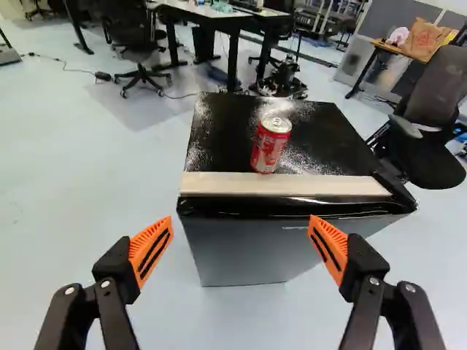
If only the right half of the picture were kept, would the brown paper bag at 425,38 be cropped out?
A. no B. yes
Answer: A. no
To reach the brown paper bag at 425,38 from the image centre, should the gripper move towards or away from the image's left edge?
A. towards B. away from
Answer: B. away from
